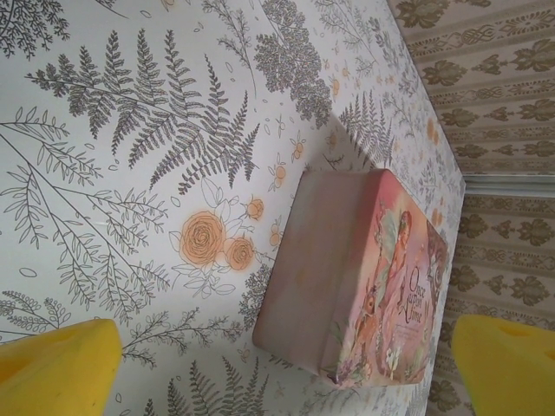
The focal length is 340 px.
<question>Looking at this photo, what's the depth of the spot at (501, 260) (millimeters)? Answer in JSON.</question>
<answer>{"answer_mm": 819}</answer>
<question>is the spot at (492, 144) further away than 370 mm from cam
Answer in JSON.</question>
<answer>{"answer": true}</answer>
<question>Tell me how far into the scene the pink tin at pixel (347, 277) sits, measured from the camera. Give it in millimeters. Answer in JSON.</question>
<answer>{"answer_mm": 261}</answer>
